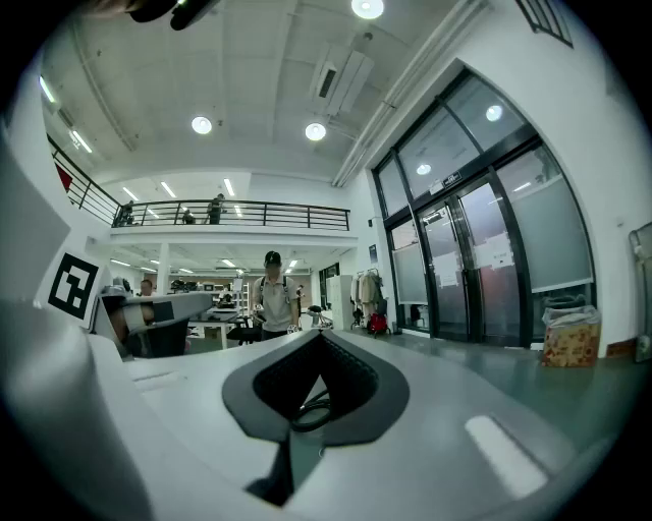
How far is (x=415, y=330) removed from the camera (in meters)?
2.727

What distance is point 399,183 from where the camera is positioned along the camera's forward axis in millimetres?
3339

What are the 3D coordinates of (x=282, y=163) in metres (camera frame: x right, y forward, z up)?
(-1.352, 4.553, 3.067)

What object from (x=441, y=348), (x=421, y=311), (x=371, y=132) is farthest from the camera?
(x=371, y=132)

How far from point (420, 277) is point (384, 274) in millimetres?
814

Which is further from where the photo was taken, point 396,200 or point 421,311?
point 396,200

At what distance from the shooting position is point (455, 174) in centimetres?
189.2

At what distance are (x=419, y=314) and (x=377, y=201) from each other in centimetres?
300.5

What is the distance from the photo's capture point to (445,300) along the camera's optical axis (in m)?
2.194

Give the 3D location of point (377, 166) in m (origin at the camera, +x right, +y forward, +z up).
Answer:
(1.613, 4.067, 2.671)

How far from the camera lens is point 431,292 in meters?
2.464

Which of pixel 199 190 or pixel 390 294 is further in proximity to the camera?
pixel 199 190

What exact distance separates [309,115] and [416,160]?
3.107 m

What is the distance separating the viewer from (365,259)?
414.8 cm

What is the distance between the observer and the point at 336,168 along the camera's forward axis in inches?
205.44

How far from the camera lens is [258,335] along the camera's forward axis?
6.640 feet

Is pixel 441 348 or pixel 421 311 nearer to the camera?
pixel 441 348

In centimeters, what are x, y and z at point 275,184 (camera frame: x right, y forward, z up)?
(-153.1, 453.2, 227.1)

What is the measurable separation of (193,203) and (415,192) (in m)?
5.770

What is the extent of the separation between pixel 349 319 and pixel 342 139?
5.576 m

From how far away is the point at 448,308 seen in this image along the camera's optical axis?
211.6 cm

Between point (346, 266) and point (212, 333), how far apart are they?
14.517ft

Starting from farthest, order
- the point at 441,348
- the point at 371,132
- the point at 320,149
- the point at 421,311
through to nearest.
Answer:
the point at 320,149 > the point at 371,132 > the point at 421,311 > the point at 441,348
